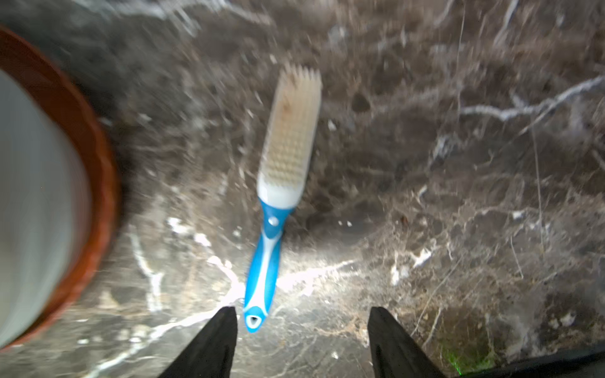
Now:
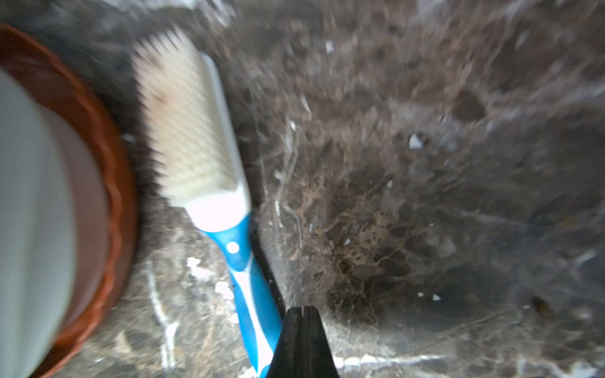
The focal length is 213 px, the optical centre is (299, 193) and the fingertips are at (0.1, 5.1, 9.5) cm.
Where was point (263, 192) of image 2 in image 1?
[230, 162]
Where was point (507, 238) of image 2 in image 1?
[385, 182]
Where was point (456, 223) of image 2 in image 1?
[358, 176]
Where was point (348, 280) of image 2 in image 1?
[294, 220]
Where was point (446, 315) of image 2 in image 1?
[355, 233]
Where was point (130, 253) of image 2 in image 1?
[114, 221]
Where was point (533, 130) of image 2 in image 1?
[394, 118]
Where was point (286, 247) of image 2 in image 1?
[250, 201]
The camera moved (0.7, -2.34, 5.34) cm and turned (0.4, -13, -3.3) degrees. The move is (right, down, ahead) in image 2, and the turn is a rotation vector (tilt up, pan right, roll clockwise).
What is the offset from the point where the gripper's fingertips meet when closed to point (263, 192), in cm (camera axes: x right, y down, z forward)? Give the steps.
Same point in image 1: (230, 162)
Lens distortion: small, but non-square pixels can throw off triangulation
Depth: about 12.7 cm
Right of the camera = (x - centre x) * depth / focal length = (263 - 299) * 12.7 / 213 = -2.1 cm
Down from the camera = (y - centre y) * depth / focal length = (192 - 193) * 12.7 / 213 = -0.1 cm
From the fingertips = (right, down, depth) - fingertips = (-2.1, -0.1, 12.7) - (0.1, 5.1, 9.5) = (-2.2, -5.2, 3.2) cm
If I closed now, would that point be between the fingertips? no
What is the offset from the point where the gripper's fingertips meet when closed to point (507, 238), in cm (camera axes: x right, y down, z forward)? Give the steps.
Same point in image 1: (385, 182)
Lens distortion: small
With the camera's turn undone = (385, 182) rotated by (-0.4, 13, 3.3) degrees = (449, 189)
Shift in x = 449 - 507 = -58 px
Pixels from centre = 449 - 299 = 150 px
Depth = (focal length * move right - pixels from centre * move ahead) / shift = (213 * 0.7 - 150 * 5.34) / (-58) = (149.1 - 801) / (-58) = -651.9 / (-58) = 11.2 cm
Right of the camera: about 11.0 cm
Down from the camera: about 2.2 cm
From the fingertips = (right, down, depth) - fingertips = (11.0, 2.2, 11.2) - (0.1, 5.1, 9.5) = (10.9, -2.9, 1.7) cm
If I closed now, would that point be between the fingertips? no
